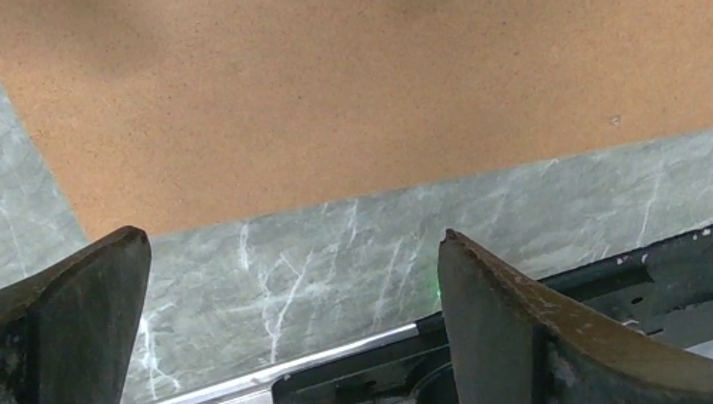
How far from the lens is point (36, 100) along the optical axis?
0.566ft

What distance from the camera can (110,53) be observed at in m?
0.17

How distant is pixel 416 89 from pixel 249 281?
4.30 inches

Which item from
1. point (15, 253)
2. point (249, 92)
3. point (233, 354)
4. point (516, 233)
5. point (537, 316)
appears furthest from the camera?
point (233, 354)

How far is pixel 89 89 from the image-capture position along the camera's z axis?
174 millimetres

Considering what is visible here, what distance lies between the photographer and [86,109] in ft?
0.59

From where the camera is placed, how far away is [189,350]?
284 millimetres

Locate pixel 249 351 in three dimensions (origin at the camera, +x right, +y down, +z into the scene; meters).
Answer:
(-0.051, 0.071, 0.296)

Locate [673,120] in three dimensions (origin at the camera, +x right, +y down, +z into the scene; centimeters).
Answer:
(12.2, -3.2, 24.4)

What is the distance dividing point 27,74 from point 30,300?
98mm

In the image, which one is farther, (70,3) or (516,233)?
(516,233)

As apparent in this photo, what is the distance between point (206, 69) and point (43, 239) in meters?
0.09

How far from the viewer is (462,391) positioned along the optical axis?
0.13m

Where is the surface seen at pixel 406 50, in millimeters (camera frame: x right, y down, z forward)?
(15, -47, 191)

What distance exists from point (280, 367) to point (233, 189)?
5.20 inches

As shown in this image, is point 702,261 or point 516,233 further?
point 702,261

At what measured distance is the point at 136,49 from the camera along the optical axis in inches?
6.63

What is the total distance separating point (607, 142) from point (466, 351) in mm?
151

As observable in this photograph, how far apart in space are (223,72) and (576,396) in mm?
139

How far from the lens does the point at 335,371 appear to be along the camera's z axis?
0.32 metres

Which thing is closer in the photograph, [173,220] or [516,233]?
[173,220]

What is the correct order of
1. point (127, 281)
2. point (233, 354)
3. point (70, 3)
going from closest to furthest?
point (127, 281) → point (70, 3) → point (233, 354)

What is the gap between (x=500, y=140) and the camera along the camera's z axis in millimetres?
229
